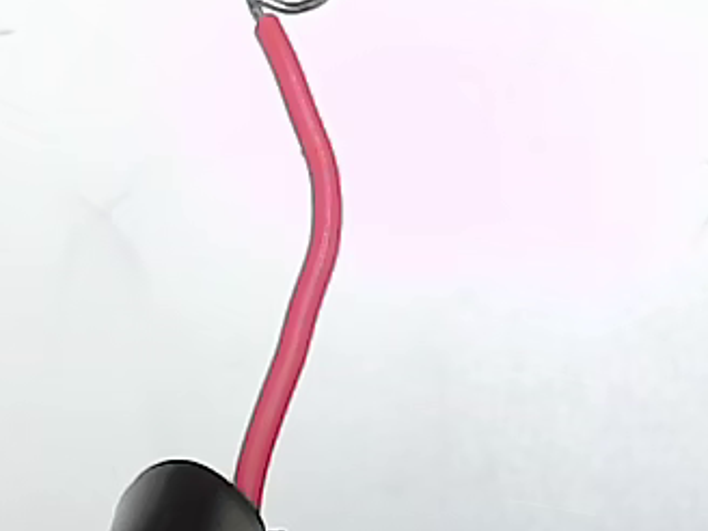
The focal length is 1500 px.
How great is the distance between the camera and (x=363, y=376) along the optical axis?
24.3 cm

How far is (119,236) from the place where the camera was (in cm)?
25.2

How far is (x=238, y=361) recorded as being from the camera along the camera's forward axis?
9.60 inches

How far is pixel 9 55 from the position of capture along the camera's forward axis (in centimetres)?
26.6

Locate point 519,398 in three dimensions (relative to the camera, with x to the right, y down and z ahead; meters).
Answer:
(0.027, 0.022, 0.242)

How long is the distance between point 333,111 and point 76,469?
77 mm

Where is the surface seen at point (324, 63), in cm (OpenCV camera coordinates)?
(-0.5, -3.6, 26.5)

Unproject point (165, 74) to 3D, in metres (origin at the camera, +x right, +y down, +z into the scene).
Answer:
(-0.034, -0.034, 0.265)

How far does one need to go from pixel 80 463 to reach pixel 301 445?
36 millimetres

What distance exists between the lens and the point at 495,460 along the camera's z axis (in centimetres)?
23.8

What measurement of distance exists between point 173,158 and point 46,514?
0.067 m

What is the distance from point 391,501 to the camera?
23.5 cm

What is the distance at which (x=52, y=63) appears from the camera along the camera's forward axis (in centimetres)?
26.5

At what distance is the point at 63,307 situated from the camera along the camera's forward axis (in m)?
0.247

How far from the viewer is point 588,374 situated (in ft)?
0.798

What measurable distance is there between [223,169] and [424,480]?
2.54 inches

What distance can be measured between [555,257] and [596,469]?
38 mm
